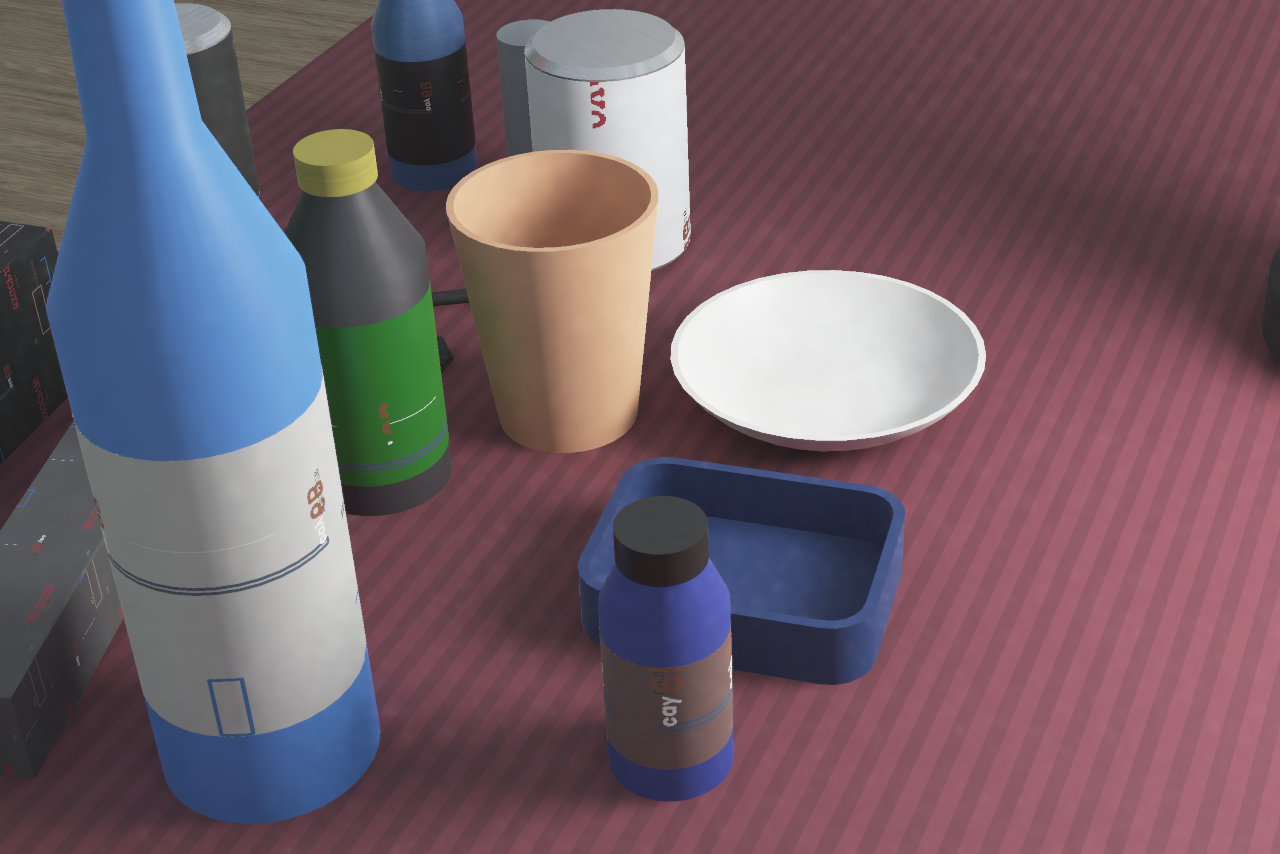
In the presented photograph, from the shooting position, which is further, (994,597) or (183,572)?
(994,597)

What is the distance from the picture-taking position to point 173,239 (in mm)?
540

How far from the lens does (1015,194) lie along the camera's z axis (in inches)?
38.83

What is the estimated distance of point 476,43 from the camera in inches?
45.99

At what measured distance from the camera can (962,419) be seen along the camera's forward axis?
82.6 centimetres

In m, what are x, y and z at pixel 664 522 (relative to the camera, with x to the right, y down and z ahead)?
(0.008, 0.030, 0.612)

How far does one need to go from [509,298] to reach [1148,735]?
0.960ft

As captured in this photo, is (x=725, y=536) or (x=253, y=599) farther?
(x=725, y=536)

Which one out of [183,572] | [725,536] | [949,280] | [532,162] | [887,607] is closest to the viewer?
[183,572]

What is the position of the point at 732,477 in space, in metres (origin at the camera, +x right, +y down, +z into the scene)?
(0.036, 0.020, 0.759)

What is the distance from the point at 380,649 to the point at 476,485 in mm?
104

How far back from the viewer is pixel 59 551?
71.4 centimetres

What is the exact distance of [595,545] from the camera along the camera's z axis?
72.4 cm

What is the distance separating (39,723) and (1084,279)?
512mm

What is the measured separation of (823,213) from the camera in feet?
3.210

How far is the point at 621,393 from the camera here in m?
0.811

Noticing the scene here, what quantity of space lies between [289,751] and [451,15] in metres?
0.461

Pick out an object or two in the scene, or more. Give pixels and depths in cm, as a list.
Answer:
- bowl [828, 359]: 86.1 cm
- bottle [666, 653]: 61.4 cm
